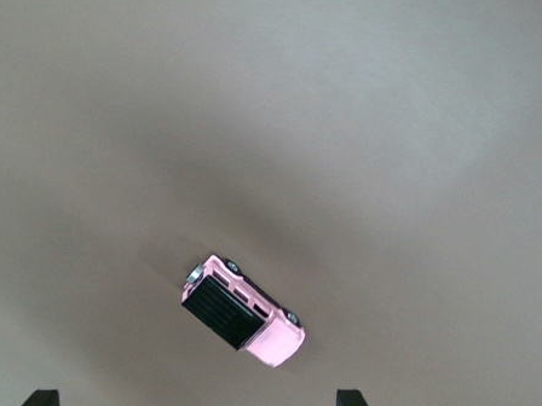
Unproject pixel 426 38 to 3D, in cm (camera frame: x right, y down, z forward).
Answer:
(12.9, -13.8, 41.1)

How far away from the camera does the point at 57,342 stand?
1.650 feet

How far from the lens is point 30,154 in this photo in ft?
1.496

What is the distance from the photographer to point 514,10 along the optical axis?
402mm

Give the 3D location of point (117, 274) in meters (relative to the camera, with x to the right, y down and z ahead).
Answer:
(-0.162, 0.076, 0.480)

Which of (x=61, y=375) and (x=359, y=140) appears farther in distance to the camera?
(x=61, y=375)

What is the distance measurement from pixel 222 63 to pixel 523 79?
0.838ft

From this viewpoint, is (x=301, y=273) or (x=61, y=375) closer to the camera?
(x=301, y=273)

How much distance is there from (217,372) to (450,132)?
0.334 m

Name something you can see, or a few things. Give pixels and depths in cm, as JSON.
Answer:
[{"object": "jeep", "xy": [243, 311], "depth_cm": 42.5}]

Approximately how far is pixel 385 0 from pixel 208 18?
151mm

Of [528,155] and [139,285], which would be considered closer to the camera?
[528,155]

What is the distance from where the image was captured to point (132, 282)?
1.578 feet

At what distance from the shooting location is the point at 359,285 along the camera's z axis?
0.465 m

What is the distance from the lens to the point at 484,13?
404 mm

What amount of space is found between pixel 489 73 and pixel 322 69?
0.454 feet

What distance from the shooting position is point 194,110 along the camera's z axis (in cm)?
43.7

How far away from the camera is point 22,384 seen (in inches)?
20.43
